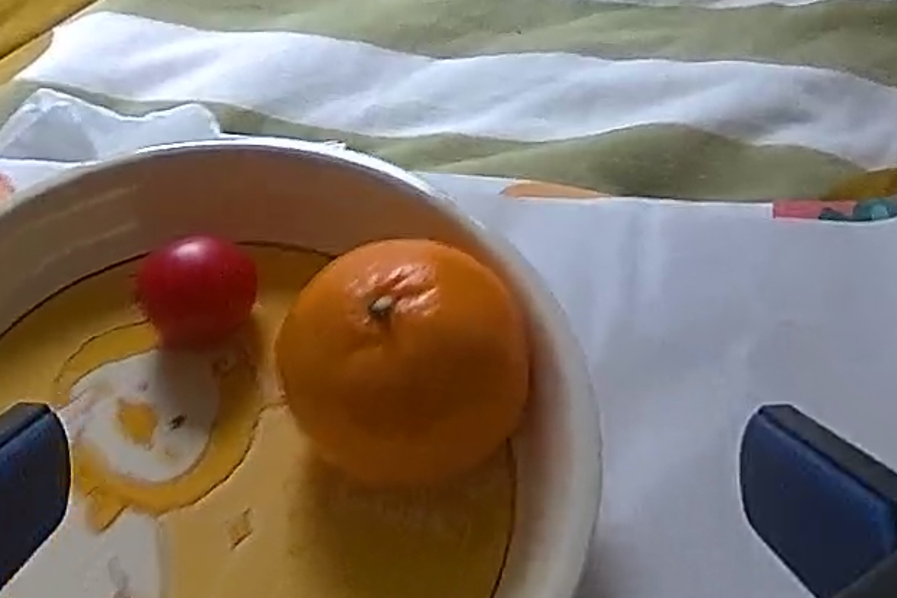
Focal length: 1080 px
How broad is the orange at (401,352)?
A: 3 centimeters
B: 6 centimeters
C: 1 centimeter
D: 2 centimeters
B
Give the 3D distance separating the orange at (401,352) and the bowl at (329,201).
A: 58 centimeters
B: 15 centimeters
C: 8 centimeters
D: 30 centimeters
C
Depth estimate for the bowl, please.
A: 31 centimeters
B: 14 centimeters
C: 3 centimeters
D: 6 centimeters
A
